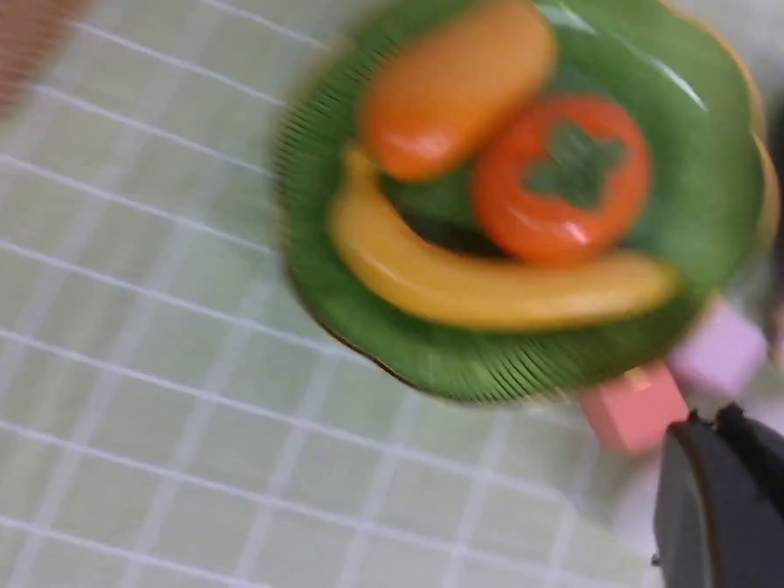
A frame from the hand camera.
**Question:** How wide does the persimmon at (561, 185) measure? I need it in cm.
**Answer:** 7.9 cm

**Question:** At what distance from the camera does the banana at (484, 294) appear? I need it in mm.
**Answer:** 329 mm

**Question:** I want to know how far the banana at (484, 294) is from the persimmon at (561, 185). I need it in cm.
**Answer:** 5.4 cm

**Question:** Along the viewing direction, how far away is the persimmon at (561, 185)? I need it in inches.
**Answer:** 12.5 in

